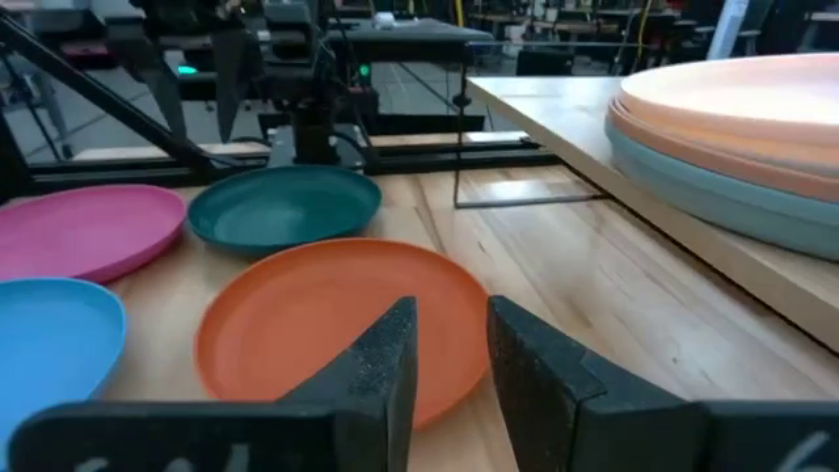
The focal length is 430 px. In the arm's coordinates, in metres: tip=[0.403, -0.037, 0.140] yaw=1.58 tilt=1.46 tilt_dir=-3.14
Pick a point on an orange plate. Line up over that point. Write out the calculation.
Orange plate: pixel (340, 327)
Where the gripper would land: below the image
Offset right in the image ≈ -0.065 m
Offset up in the image ≈ 0.167 m
Image right, in the arm's axes = (cos(yaw), sin(yaw)) = (cos(1.58), sin(1.58)) = (-0.009, 1.000)
Image up, in the arm's axes = (-sin(yaw), cos(yaw)) = (-1.000, -0.009)
Move = offset right · image right + offset up · image up = -0.065 · (-0.009, 1.000) + 0.167 · (-1.000, -0.009) = (-0.166, -0.067) m
Target = tip + move = (0.403, -0.037) + (-0.166, -0.067) = (0.237, -0.104) m
Distance to move = √((-0.166)² + (-0.067)²) = 0.179 m
Lined up before the move (within 0.02 m)? 0.179 ≥ 0.02, so no
